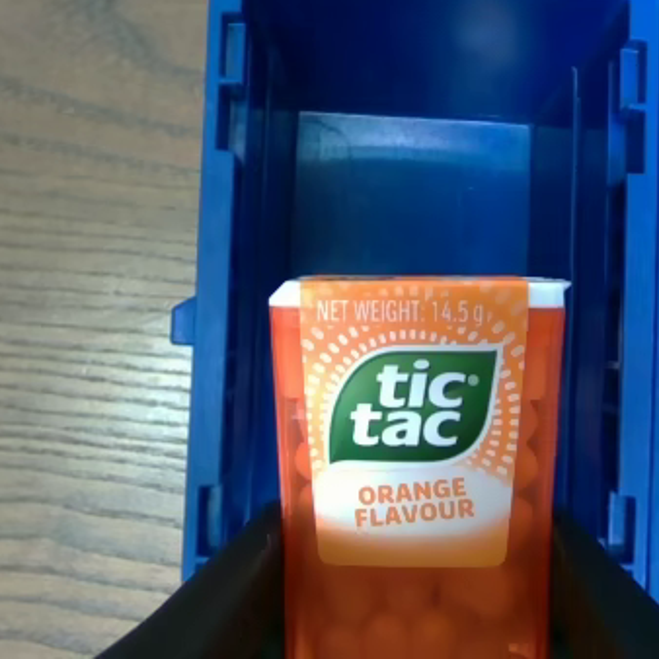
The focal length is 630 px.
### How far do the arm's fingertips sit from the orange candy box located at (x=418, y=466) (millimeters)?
roughly 23 mm

